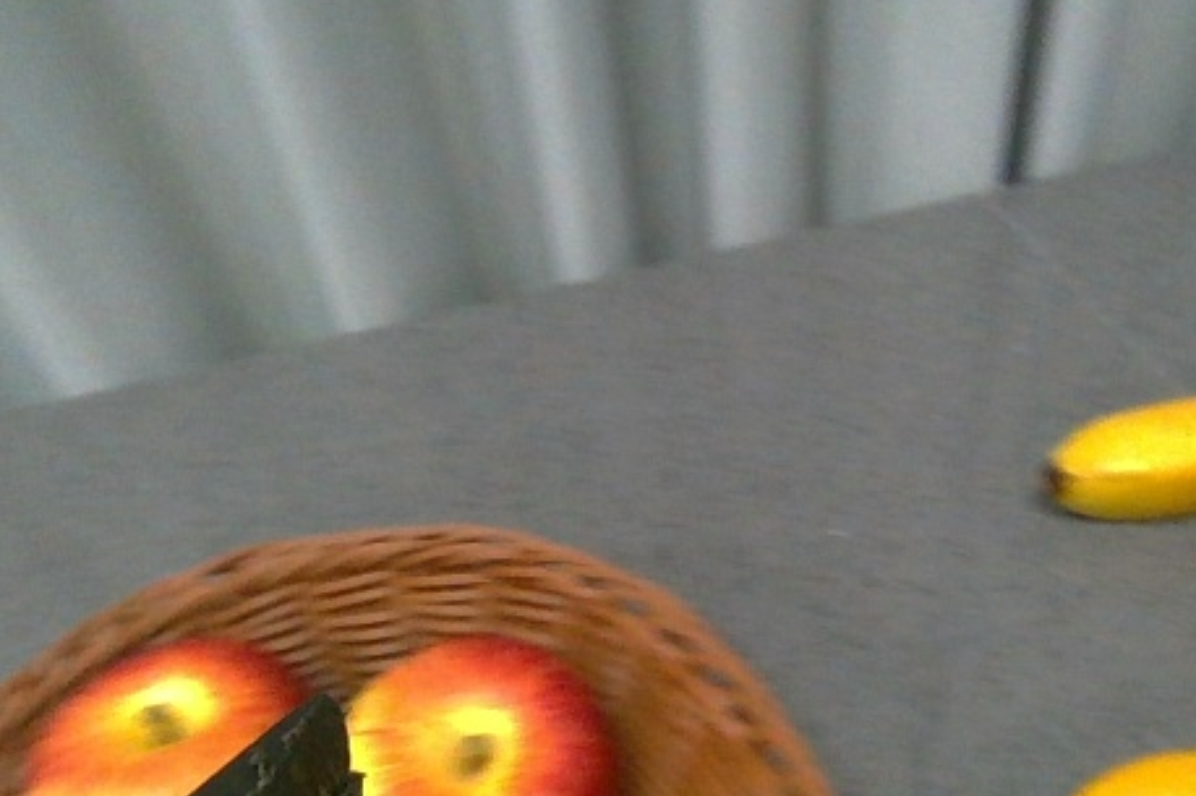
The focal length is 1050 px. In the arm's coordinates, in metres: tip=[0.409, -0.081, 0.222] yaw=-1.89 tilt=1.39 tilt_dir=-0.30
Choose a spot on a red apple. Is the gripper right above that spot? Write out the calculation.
Red apple: pixel (155, 721)
Going straight down, the gripper lands: below the picture
Offset right in the picture: about -0.144 m
Offset up in the picture: about 0.089 m
Picture right, in the arm's axes = (cos(yaw), sin(yaw)) = (cos(-1.89), sin(-1.89)) = (-0.314, -0.949)
Picture up, in the arm's axes = (-sin(yaw), cos(yaw)) = (0.949, -0.314)
Move = offset right * picture right + offset up * picture up = -0.144 * (-0.314, -0.949) + 0.089 * (0.949, -0.314) = (0.130, 0.109) m
New position = tip + move = (0.409, -0.081) + (0.130, 0.109) = (0.539, 0.028) m
Distance to move = sqrt(0.130^2 + 0.109^2) = 0.170 m
Lined up (within 0.02 m)? 0.170 >= 0.02, so no
